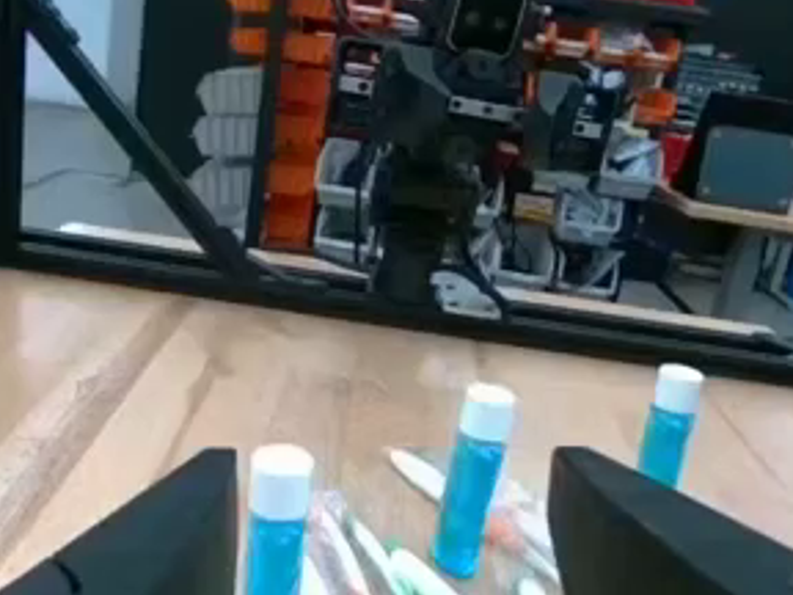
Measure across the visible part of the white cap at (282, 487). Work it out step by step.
Actual size ≈ 2.7 cm
Opposite edges: (282, 444), (282, 519)
Size in pixels = 519 - 444 = 75 px
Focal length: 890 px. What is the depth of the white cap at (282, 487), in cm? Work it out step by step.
Distance = focal length × actual size / size in pixels = 890 × 2.7 / 75 = 32.0 cm
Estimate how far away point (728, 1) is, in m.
4.57
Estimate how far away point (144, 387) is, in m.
0.58
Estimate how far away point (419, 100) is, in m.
0.54
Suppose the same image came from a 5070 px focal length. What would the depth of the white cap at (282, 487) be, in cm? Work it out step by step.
Distance = focal length × actual size / size in pixels = 5070 × 2.7 / 75 = 182.5 cm
